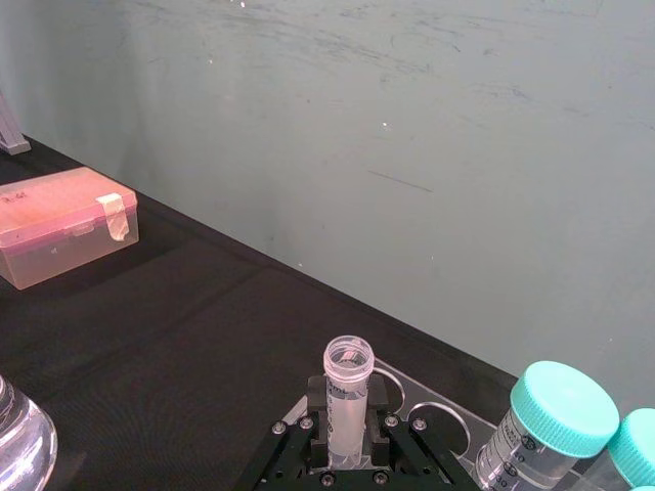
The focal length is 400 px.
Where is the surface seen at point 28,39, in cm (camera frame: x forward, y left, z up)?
(109.5, 81.4, 56.8)

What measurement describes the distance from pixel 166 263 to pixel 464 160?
1.512 ft

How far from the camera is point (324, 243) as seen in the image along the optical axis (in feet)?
2.753

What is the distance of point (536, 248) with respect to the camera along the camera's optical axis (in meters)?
0.615

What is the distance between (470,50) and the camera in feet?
1.816

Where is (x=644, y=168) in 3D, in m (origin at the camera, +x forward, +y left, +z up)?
(0.500, -0.399, 0.098)

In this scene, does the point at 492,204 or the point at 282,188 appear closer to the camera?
the point at 492,204

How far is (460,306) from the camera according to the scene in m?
0.733

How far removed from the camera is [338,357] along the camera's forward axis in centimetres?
14.7

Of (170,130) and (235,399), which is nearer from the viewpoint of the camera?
(235,399)

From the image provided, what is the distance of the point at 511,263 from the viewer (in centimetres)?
64.8

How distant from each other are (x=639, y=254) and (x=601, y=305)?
97 mm

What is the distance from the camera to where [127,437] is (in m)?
0.235

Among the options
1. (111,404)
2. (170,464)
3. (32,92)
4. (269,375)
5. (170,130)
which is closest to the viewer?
(170,464)

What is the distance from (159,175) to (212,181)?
19.9 cm

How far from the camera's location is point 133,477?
217mm

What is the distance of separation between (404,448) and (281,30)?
2.363 feet

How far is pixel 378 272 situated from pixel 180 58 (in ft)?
1.963

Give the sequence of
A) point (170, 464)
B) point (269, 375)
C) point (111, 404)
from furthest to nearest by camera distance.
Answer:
point (269, 375) → point (111, 404) → point (170, 464)

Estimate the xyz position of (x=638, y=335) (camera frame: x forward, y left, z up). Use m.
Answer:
(0.588, -0.461, -0.131)

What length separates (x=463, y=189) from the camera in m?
0.638

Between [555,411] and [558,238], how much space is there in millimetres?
530

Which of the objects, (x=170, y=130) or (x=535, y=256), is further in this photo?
(x=170, y=130)
